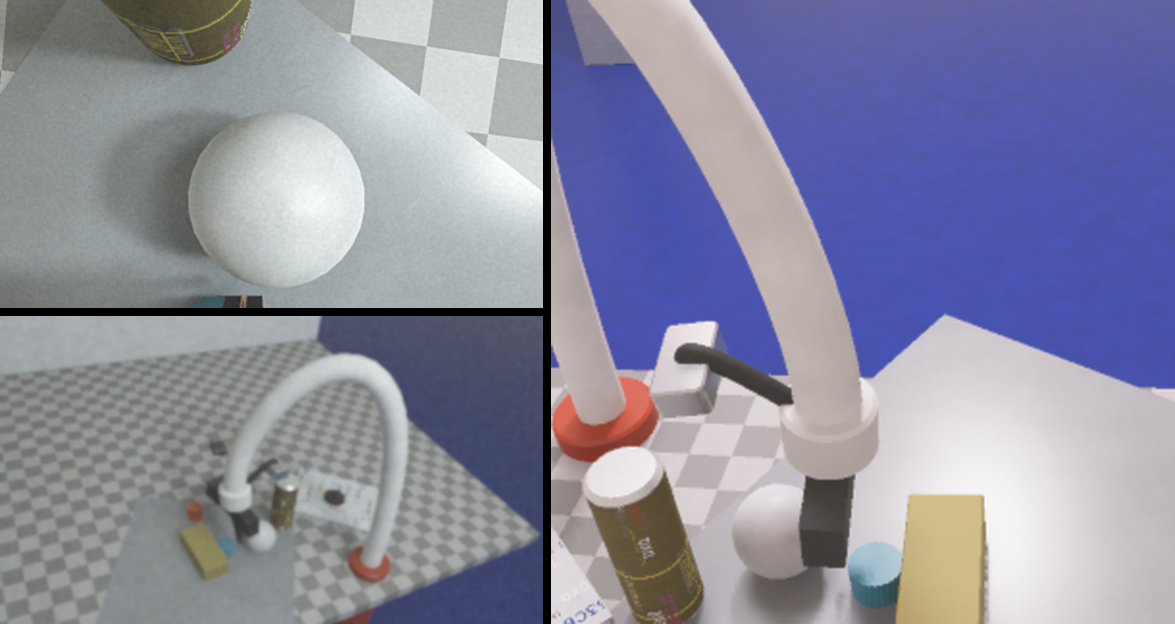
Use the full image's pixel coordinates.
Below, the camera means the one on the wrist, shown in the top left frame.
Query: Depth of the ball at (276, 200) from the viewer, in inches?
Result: 4.8 in
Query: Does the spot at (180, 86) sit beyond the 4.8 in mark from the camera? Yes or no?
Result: yes
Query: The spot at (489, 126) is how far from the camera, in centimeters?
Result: 19.9 cm
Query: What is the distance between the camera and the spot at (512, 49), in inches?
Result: 7.8 in
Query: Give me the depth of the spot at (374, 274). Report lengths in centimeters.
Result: 19.6 cm
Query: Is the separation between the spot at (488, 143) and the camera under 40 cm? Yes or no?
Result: yes
